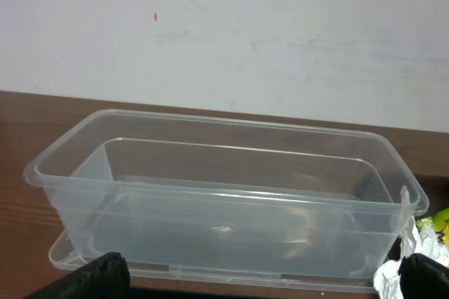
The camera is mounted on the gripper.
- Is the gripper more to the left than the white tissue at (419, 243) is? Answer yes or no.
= Yes.
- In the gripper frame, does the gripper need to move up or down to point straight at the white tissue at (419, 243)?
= down
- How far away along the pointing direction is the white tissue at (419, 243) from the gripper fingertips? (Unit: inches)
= 5.6
